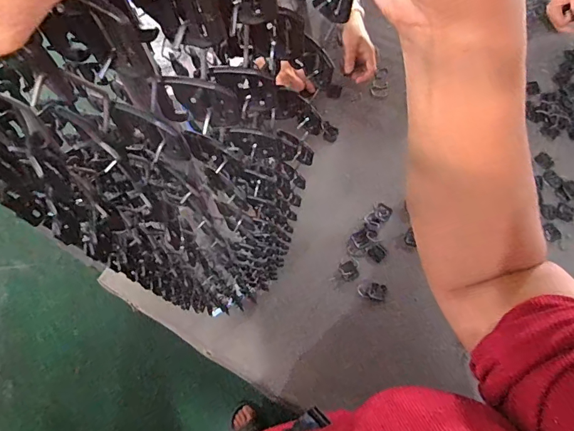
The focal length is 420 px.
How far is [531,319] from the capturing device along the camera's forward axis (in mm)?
240

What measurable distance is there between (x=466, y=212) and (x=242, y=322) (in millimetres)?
576

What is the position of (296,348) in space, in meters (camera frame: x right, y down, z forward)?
(0.016, 0.242, 0.757)

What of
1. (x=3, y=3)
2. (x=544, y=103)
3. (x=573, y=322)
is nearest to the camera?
(x=3, y=3)

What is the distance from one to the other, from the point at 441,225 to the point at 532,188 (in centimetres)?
5.9

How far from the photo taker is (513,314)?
253mm

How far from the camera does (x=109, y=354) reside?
1379mm

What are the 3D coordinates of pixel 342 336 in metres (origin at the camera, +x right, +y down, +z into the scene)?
(0.102, 0.221, 0.766)

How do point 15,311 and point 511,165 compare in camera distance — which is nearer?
point 511,165

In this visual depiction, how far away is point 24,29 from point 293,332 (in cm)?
73.6

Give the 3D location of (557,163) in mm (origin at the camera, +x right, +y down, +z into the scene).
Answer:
(554, -106, 855)

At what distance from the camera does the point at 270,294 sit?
789mm

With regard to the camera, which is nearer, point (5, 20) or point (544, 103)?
point (5, 20)

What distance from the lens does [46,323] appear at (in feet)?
4.544

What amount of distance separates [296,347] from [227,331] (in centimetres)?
12.7

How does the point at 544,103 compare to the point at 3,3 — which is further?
the point at 544,103

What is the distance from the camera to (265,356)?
746 millimetres

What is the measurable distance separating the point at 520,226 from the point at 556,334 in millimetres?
66

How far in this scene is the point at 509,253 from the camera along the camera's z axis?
262mm

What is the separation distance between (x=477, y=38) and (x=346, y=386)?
2.213 feet

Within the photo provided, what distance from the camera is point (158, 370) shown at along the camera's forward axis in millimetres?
1376

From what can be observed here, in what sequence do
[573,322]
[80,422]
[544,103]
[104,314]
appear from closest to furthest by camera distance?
[573,322] → [544,103] → [80,422] → [104,314]

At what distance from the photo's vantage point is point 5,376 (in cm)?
132.7
